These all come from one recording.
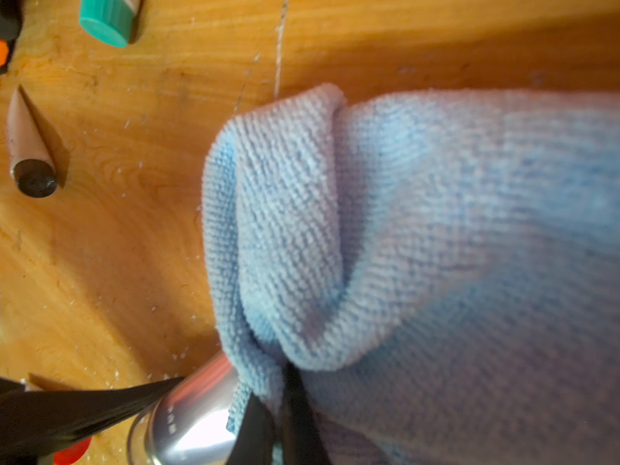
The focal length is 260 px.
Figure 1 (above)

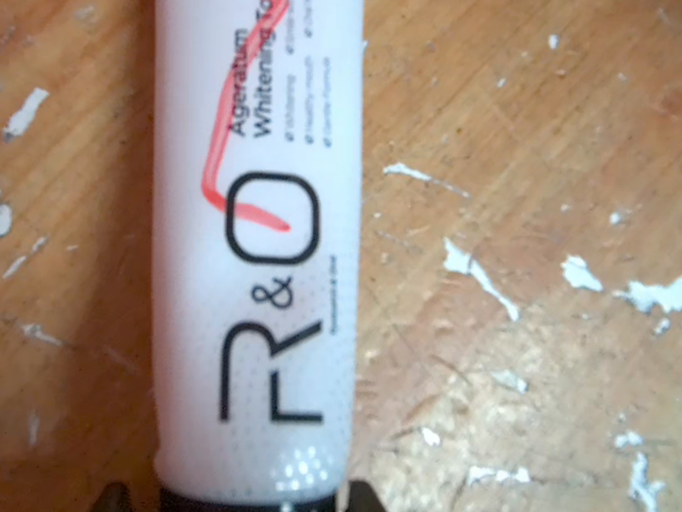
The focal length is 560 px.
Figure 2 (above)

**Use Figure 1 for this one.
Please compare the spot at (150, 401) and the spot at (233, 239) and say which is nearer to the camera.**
spot at (233, 239)

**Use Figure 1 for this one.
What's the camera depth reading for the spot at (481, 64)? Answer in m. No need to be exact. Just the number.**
0.09

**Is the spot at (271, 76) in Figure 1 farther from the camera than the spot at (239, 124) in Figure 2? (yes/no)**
yes

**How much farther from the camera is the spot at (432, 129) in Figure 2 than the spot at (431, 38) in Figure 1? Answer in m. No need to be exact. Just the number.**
0.03

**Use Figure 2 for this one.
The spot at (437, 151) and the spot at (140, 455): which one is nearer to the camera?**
spot at (140, 455)

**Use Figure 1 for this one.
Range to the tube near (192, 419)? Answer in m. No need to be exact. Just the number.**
0.11

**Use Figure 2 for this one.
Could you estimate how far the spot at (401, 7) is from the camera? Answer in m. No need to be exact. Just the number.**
0.12

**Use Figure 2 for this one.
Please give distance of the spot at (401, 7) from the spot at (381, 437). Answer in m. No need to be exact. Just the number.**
0.08

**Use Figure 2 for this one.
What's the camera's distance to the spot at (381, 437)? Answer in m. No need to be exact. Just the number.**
0.12

